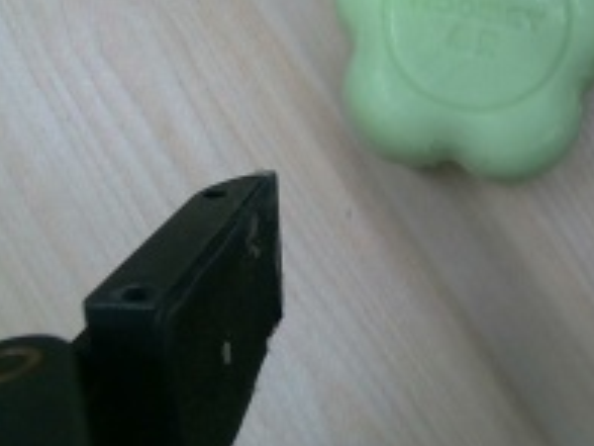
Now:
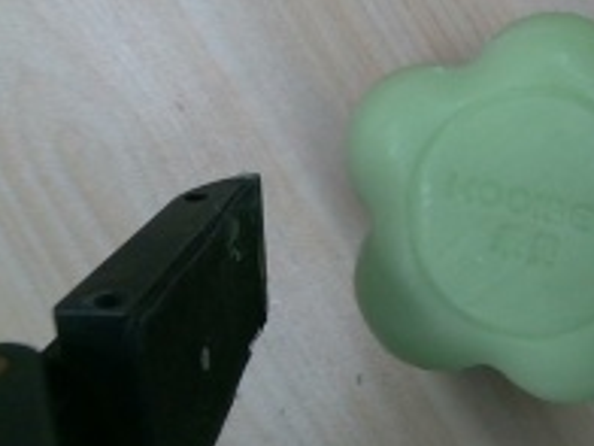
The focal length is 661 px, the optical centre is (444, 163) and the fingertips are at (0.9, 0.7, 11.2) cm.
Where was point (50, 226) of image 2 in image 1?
[110, 134]
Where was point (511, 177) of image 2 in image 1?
out of view
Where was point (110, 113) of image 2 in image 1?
[141, 10]
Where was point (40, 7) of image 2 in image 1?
out of view
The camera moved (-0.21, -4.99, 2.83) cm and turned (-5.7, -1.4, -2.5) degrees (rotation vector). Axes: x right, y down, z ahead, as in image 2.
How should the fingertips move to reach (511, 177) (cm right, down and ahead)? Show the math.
Same point in image 1: out of view, so can't triangulate
Estimated depth ≈ 10.1 cm
Right of the camera = (x - centre x) × depth / focal length = (511 - 444) × 10.1 / 661 = 1.0 cm
Down from the camera = (y - centre y) × depth / focal length = (177 - 163) × 10.1 / 661 = 0.2 cm
Offset = (right, down, depth) - fingertips = (1.0, 0.2, 10.1) - (0.9, 0.7, 11.2) = (0.1, -0.5, -1.1) cm
Between the fingers? yes
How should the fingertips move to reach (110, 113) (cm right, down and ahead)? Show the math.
Same point in image 1: (141, 10)
Lens distortion: small
Without the rotation = (141, 10) rotated by (5.7, 1.4, 2.5) degrees = (160, -72)
Disparity in y = -72 - 113 = -185 px
Pixels from centre = -72 - 163 = -235 px
Depth = (focal length × move down - pixels from centre × move ahead) / disparity = (661 × (-4.99) - (-235) × 2.83) / (-185) = (-3298.39 - (-665.05)) / (-185) = -2633.34 / (-185) = 14.2 cm
Right of the camera = (x - centre x) × depth / focal length = (110 - 444) × 14.2 / 661 = -7.2 cm
Down from the camera = (y - centre y) × depth / focal length = (113 - 163) × 14.2 / 661 = -1.1 cm
Offset = (right, down, depth) - fingertips = (-7.2, -1.1, 14.2) - (0.9, 0.7, 11.2) = (-8.1, -1.8, 3.0) cm
Between the fingers? no
